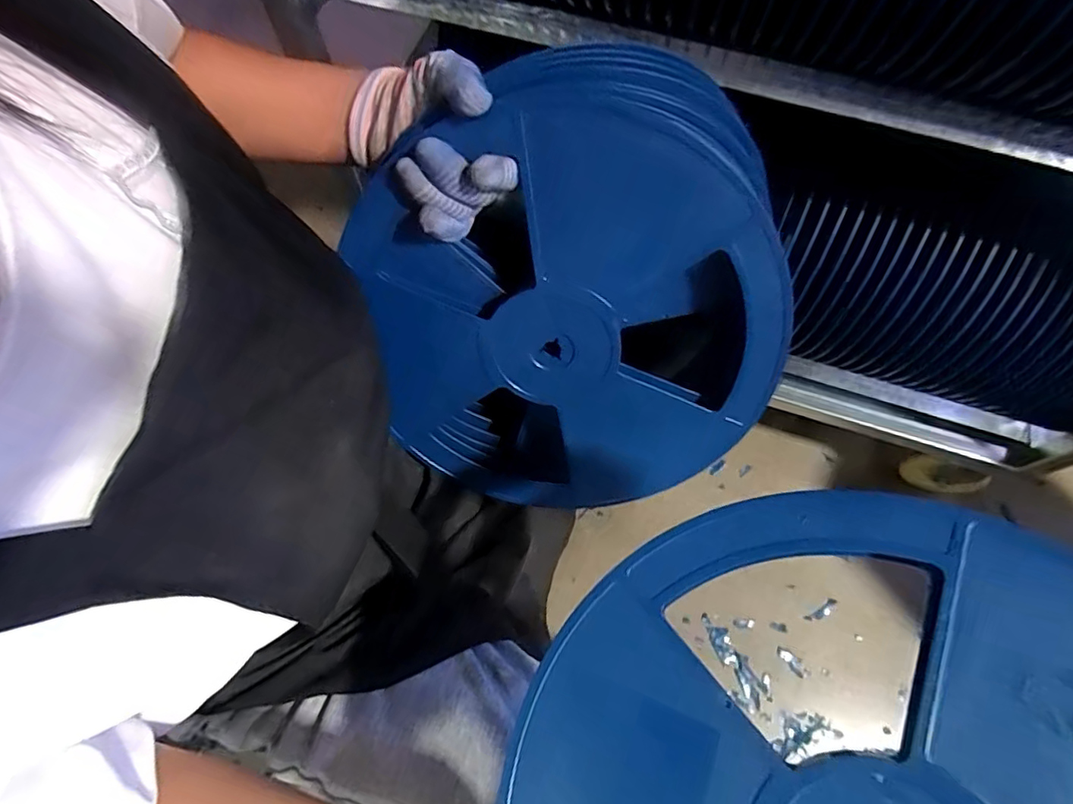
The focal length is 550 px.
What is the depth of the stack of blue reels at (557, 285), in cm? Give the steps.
Edge pixels: (563, 48), (563, 508)
Actual size ≈ 34.4 cm
Apparent size = 508 - 48 = 460 px
Depth = focal length * actual size / apparent size = 550 * 34.4 / 460 = 41.1 cm
